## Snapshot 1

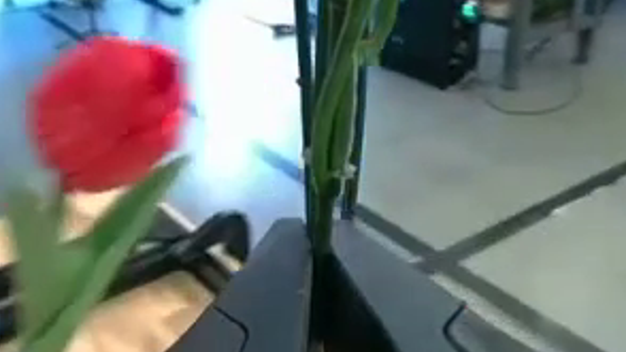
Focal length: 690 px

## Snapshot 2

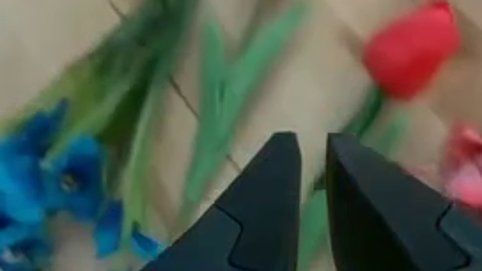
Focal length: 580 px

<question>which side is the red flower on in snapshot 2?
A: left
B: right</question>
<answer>B: right</answer>
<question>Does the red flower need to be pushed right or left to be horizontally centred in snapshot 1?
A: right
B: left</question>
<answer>A: right</answer>
